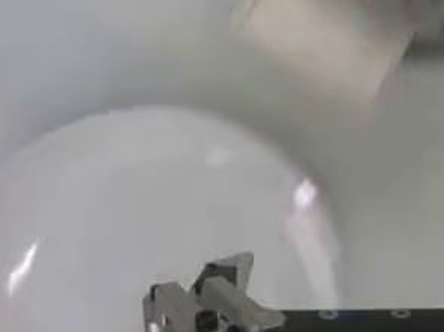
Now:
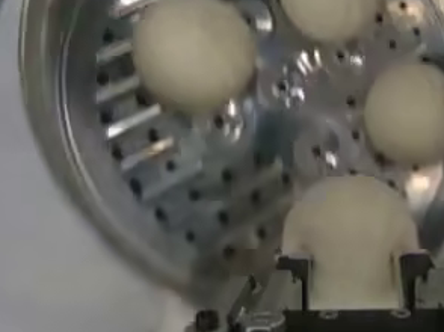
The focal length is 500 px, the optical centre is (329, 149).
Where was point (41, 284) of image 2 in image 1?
[98, 9]
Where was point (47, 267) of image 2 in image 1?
out of view
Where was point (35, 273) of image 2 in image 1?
out of view
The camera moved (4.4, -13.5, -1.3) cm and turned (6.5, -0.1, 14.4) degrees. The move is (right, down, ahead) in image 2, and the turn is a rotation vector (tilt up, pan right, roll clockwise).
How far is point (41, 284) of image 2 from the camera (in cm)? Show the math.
Same point in image 1: (98, 9)
Lens distortion: small
Without the rotation = (98, 9) rotated by (-6.5, 0.1, -14.4) degrees = (83, 128)
Disparity in y = 128 - 284 = -156 px
Pixels from centre = 128 - 149 = -21 px
Depth = (focal length * move down - pixels from centre * move ahead) / disparity = (500 * (-13.5) - (-21) * (-1.3)) / (-156) = (-6750 - 27.3) / (-156) = -6777.3 / (-156) = 43.4 cm
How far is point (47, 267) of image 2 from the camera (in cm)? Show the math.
Same point in image 1: out of view, so can't triangulate
Depth by eye: about 42.8 cm
